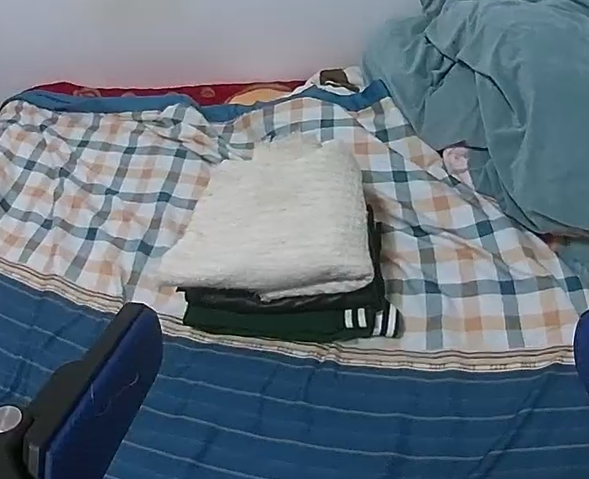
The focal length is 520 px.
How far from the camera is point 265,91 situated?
1256 mm

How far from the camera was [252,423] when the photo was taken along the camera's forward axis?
0.70 meters

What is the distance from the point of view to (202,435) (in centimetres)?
69.3

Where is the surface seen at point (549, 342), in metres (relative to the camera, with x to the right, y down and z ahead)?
(0.393, 0.174, 0.734)

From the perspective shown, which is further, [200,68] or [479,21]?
[200,68]

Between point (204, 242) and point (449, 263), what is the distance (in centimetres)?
40.6

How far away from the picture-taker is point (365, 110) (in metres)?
1.05

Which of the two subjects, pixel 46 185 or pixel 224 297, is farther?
pixel 46 185

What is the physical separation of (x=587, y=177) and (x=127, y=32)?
111.7 centimetres

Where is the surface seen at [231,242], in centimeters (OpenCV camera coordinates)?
(-8.9, 0.5, 73.7)

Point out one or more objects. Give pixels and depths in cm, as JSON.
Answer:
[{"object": "green garment", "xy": [288, 317], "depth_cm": 76.8}]

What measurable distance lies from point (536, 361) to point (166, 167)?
2.672ft

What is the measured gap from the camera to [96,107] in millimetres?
1233

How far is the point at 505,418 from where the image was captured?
660 millimetres

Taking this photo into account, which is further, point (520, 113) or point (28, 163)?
point (28, 163)

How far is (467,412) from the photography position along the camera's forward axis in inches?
26.70

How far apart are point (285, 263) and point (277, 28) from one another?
2.392ft

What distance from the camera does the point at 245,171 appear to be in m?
0.80
